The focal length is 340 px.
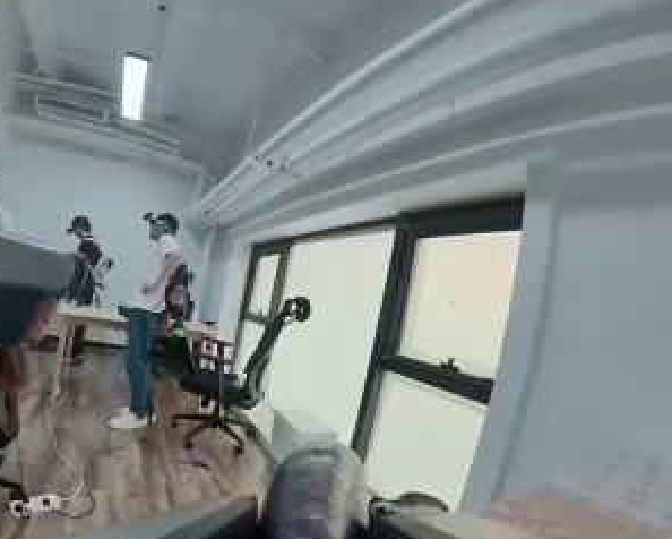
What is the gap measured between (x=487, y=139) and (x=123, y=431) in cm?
280.1

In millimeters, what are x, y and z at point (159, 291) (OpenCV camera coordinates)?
(-1331, 132, 2396)

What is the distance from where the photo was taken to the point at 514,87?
1.167 m

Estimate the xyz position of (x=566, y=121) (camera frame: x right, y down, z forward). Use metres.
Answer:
(0.852, -0.576, 1.136)

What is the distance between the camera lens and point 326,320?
8.826ft

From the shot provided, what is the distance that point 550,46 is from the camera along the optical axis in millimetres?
904

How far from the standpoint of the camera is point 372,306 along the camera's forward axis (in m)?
2.276

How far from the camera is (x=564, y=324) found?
39.39 inches

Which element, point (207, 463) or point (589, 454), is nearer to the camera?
point (589, 454)

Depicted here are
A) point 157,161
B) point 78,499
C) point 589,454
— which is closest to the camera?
point 589,454

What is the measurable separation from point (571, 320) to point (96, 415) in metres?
2.958

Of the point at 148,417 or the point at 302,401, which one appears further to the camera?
the point at 302,401

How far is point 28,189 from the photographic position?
11.196ft

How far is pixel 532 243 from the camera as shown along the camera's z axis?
113.8cm

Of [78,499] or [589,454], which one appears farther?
[78,499]

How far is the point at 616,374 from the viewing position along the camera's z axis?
2.686 ft

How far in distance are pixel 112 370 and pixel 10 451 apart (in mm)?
2016

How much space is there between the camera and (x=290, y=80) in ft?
10.614

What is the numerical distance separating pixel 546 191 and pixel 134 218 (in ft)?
14.993

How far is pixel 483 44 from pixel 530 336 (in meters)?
1.004

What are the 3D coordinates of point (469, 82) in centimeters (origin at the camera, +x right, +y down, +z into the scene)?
(48.7, -69.5, 118.3)

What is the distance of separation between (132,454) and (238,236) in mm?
2803

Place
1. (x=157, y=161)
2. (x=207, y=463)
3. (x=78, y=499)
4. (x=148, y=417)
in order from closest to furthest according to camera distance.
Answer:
(x=78, y=499) < (x=207, y=463) < (x=148, y=417) < (x=157, y=161)
